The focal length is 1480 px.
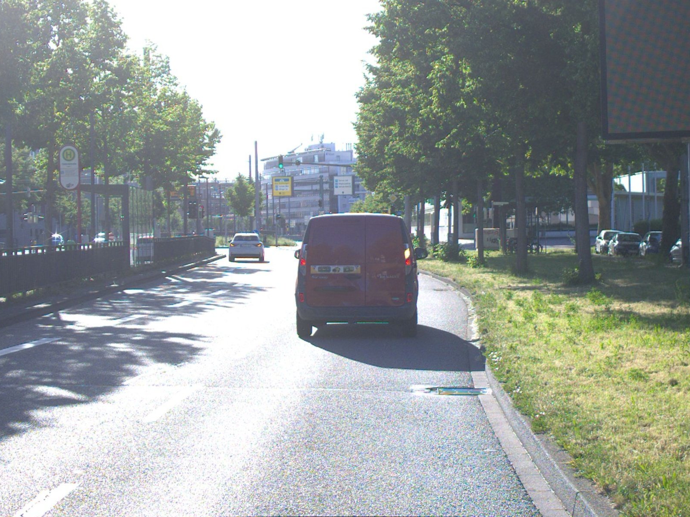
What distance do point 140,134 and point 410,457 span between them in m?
35.7

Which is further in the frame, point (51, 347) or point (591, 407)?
point (51, 347)

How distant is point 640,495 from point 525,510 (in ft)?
2.63

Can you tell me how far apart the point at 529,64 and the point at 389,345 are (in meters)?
14.9

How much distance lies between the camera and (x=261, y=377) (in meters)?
16.1

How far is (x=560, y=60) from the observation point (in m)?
34.3

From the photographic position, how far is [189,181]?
209 feet

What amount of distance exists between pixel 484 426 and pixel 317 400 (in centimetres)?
203

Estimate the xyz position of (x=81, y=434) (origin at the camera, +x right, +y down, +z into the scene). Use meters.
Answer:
(-2.03, 1.34, 11.39)

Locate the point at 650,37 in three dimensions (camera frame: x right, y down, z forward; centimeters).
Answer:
(392, -282, 1895)

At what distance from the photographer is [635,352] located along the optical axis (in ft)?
52.4

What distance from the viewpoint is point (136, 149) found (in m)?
44.9

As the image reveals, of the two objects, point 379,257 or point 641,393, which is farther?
point 379,257

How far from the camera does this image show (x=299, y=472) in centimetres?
967

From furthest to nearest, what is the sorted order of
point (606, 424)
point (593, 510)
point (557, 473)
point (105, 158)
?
point (105, 158), point (606, 424), point (557, 473), point (593, 510)

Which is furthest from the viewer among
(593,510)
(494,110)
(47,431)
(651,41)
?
(494,110)

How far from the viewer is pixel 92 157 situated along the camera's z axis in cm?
3882

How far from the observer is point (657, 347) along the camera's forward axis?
642 inches

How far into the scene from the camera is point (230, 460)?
10.2 meters

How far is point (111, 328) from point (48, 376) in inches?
313

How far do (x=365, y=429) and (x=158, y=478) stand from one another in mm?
2804

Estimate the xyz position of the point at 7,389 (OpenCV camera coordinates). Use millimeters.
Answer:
(-3303, 1273, 14433)

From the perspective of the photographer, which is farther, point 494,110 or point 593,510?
point 494,110
